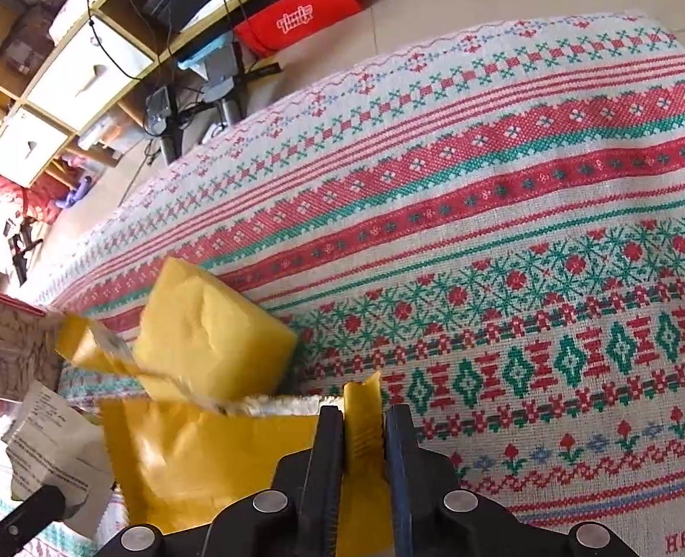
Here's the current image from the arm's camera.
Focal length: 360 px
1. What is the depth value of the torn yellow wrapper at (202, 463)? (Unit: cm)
11.3cm
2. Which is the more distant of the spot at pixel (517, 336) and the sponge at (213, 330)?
the sponge at (213, 330)
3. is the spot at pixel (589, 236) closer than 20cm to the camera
yes
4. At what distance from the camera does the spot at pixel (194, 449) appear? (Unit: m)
0.115m
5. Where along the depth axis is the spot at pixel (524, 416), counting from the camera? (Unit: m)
0.113m
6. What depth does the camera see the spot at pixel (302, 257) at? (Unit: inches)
7.3in
